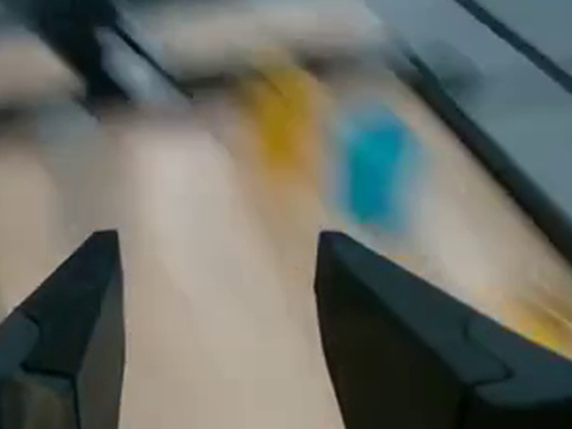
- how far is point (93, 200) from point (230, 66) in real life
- 10.8 inches
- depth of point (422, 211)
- 24.6 inches
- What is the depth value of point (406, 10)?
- 106.9 inches
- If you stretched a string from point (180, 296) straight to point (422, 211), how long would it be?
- 9.7 inches
